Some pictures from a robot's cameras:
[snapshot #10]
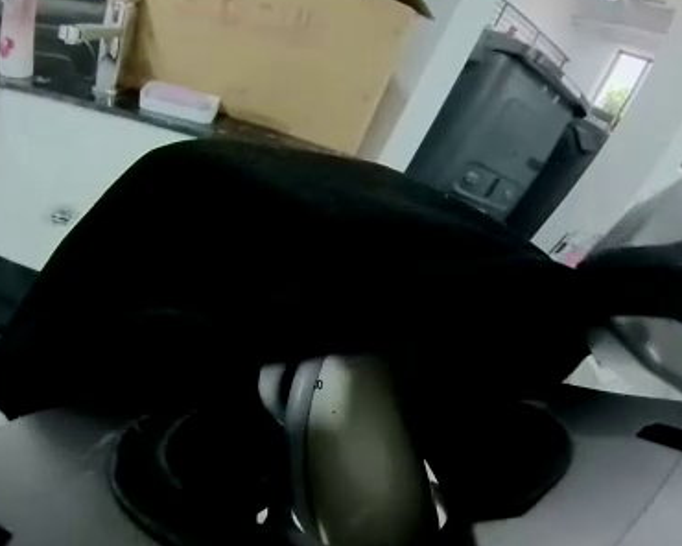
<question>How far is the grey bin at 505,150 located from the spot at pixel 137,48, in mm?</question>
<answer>1084 mm</answer>
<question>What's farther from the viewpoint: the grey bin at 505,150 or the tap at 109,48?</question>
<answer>The grey bin</answer>
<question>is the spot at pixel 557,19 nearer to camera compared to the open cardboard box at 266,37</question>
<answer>No</answer>
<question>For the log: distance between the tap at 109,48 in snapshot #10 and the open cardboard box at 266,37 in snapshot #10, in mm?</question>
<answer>253 mm</answer>
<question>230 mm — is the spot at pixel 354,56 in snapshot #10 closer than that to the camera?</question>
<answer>No</answer>
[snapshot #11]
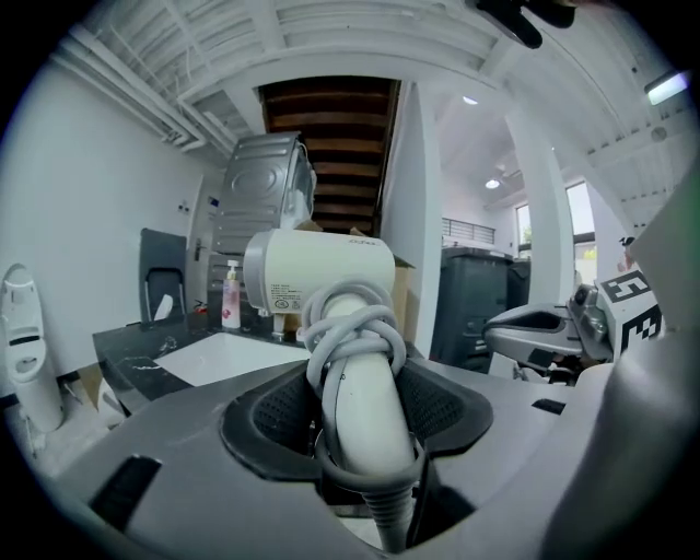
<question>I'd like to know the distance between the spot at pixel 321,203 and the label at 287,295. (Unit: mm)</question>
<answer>2348 mm</answer>
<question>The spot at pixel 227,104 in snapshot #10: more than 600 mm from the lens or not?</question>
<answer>No</answer>
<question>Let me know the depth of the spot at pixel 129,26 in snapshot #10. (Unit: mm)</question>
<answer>263 mm</answer>
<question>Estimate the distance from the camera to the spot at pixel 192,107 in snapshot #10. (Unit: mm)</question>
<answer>353 mm</answer>
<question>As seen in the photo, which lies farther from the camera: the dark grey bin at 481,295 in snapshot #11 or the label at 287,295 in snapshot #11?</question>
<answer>The dark grey bin</answer>
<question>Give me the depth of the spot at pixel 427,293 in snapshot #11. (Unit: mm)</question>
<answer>807 mm</answer>
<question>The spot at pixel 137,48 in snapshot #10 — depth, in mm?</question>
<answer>309 mm</answer>
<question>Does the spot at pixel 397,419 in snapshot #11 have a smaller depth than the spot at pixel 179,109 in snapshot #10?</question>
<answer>Yes</answer>
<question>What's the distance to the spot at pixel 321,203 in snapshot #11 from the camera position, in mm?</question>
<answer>2163 mm</answer>
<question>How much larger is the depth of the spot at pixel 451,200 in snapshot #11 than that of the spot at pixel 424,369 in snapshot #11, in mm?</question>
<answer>2923 mm</answer>
